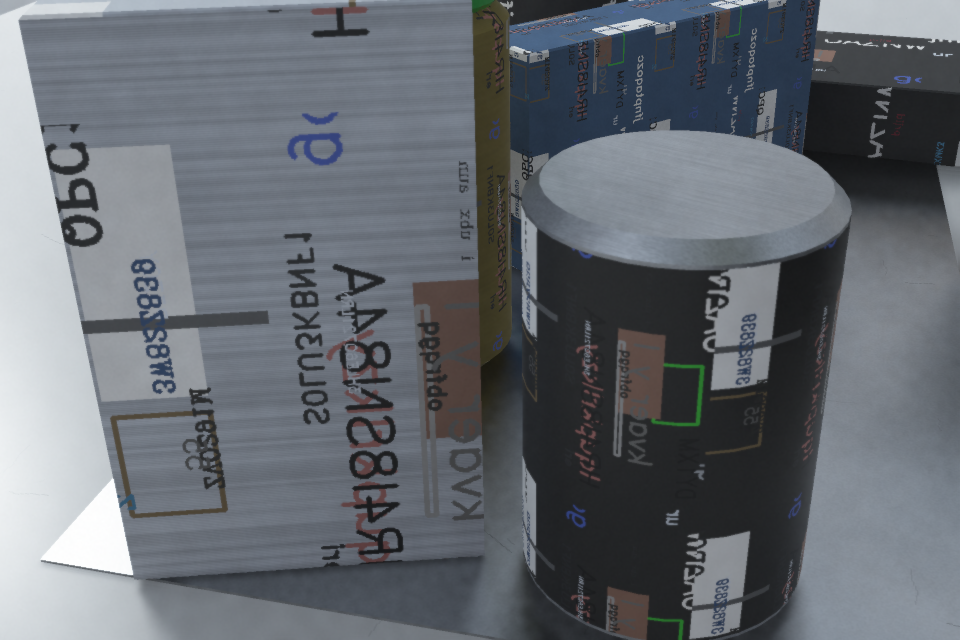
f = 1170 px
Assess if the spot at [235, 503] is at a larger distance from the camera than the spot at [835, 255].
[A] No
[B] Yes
[B] Yes
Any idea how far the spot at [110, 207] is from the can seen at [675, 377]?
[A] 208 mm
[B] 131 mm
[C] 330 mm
[B] 131 mm
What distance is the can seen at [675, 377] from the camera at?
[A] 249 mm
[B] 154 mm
[A] 249 mm
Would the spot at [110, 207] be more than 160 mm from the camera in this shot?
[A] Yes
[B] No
[A] Yes
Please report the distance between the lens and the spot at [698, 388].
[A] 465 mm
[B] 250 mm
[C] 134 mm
[B] 250 mm
